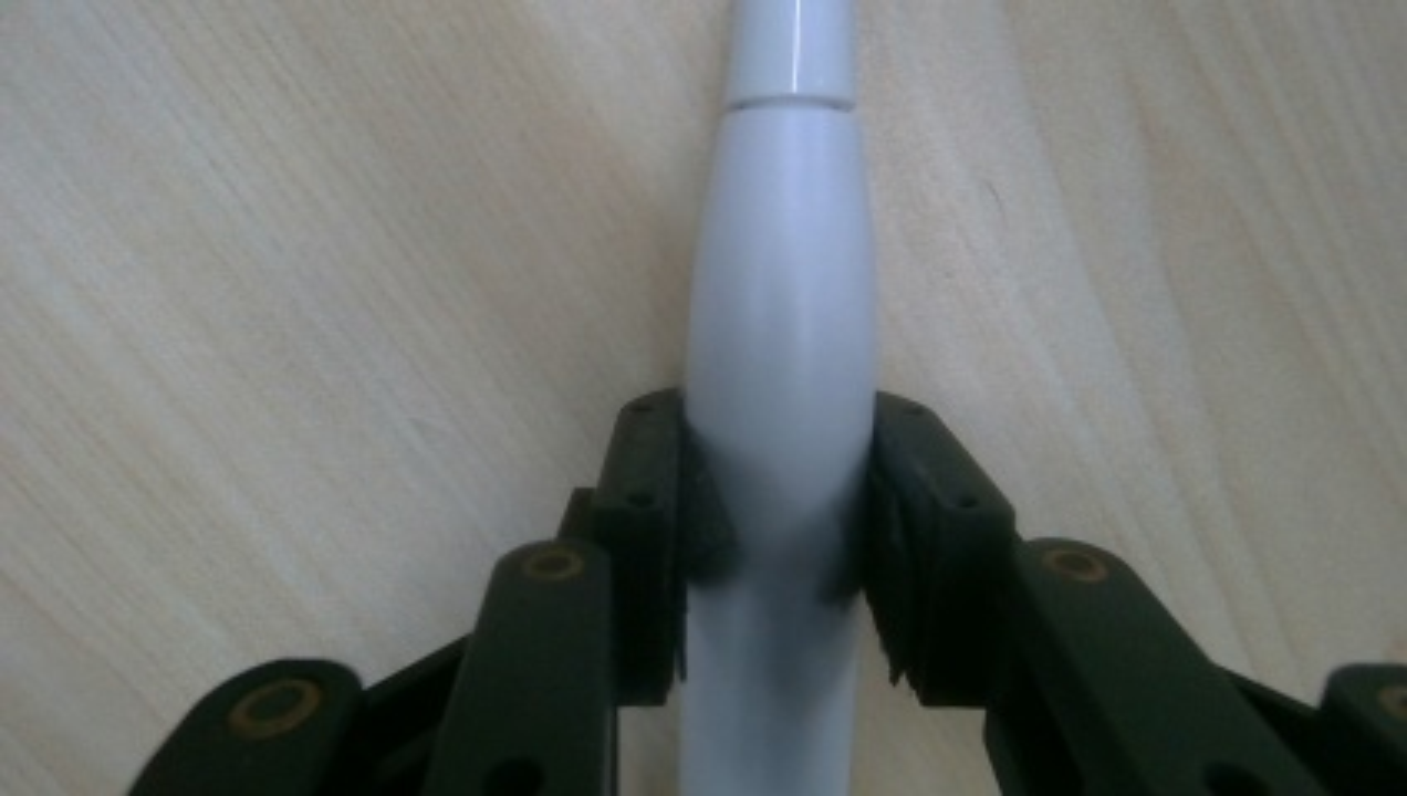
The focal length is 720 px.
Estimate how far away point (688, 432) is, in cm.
8.9
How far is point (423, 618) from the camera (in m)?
0.122
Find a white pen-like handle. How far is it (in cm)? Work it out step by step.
Location: (778, 383)
Edges: (688, 397), (870, 398)
Span in pixels = sqrt((870 - 688)^2 + (398 - 397)^2) = 182 px
Actual span ≈ 2.2 cm
Depth = focal length * actual span / span in pixels = 720 * 2.2 / 182 = 8.7 cm
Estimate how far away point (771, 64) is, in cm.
7.7
